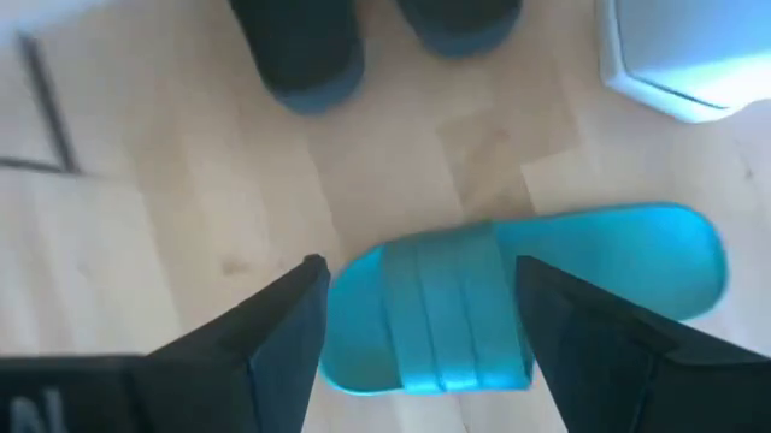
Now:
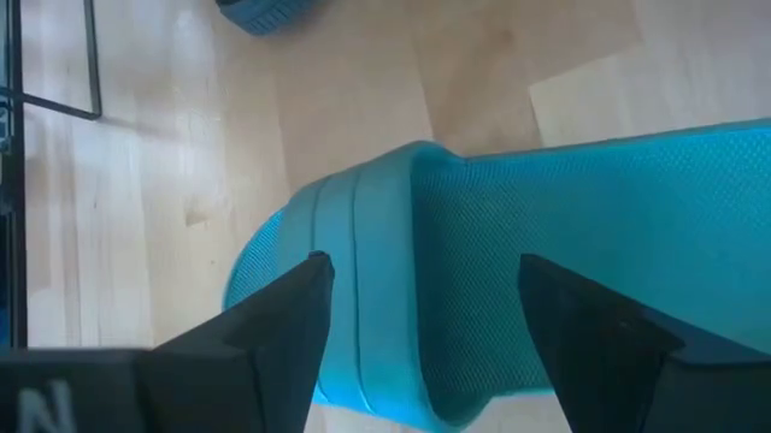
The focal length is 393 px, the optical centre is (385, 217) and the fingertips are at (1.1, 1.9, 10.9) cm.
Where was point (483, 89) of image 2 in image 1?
[490, 165]
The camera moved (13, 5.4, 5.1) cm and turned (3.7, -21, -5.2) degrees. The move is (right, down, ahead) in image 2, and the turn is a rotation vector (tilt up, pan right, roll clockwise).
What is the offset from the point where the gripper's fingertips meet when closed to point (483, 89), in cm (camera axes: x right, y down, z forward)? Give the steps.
In image 1: (490, 165)
Lens distortion: small
With the camera's turn undone = (490, 165) rotated by (-3.7, 21, 5.2) degrees = (673, 202)
Parallax in x = 673 - 483 = 190 px
Pixels from centre = 673 - 385 = 288 px
Depth = (focal length * move right - pixels from centre * move ahead) / parallax = (393 * 13 - 288 * 5.1) / 190 = (5109 - 1468.8) / 190 = 3640.2 / 190 = 19.2 cm
Right of the camera = (x - centre x) * depth / focal length = (483 - 385) * 19.2 / 393 = 4.8 cm
Down from the camera = (y - centre y) * depth / focal length = (89 - 217) * 19.2 / 393 = -6.3 cm
Offset = (right, down, depth) - fingertips = (4.8, -6.3, 19.2) - (1.1, 1.9, 10.9) = (3.7, -8.2, 8.3) cm
Would closing now pinch that exact spot? no
